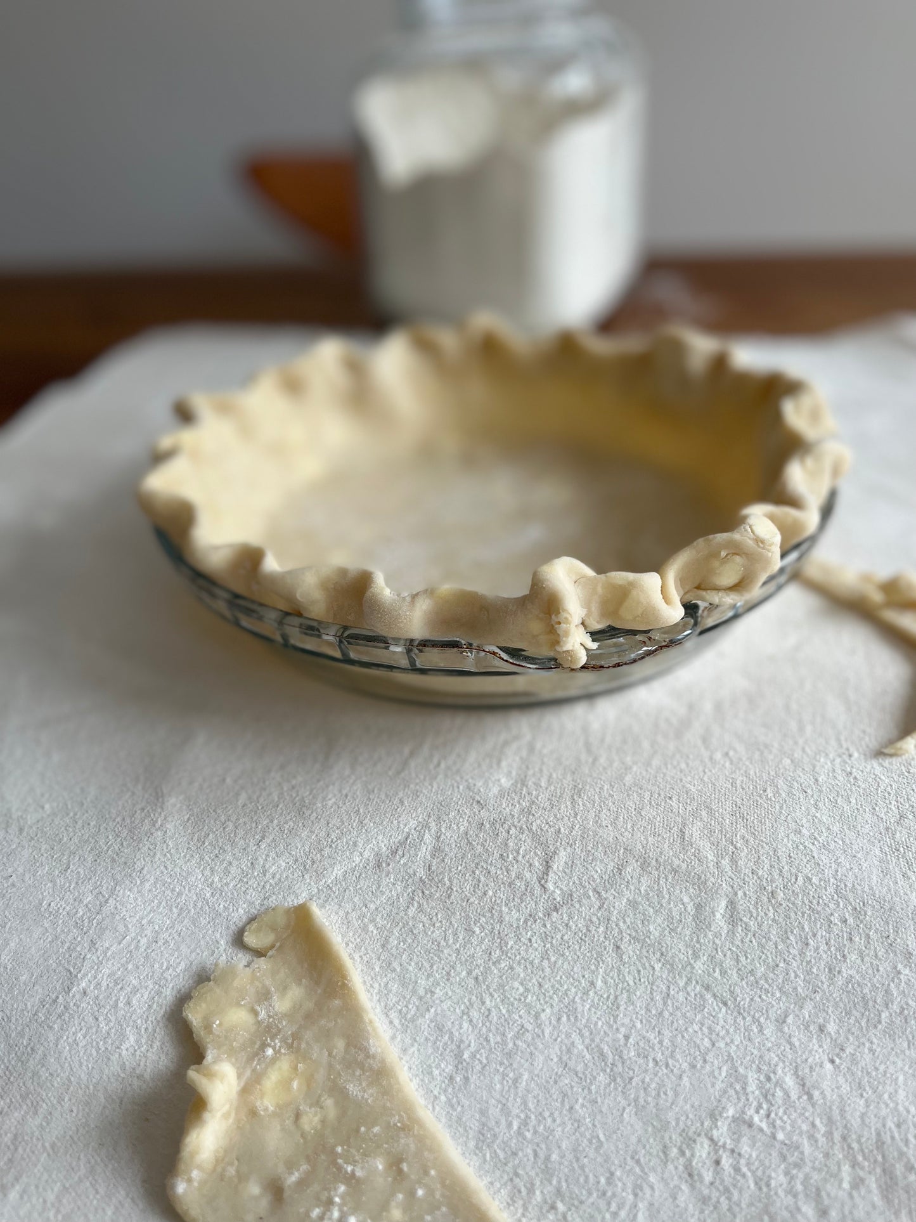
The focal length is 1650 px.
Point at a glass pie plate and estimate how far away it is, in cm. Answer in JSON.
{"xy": [482, 660], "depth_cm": 49.5}
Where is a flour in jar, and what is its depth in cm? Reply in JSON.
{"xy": [501, 192], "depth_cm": 72.5}
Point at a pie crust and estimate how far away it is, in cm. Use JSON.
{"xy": [501, 404], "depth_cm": 67.3}
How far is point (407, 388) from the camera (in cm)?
67.0
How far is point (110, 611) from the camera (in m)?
0.607
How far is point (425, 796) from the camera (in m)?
0.518
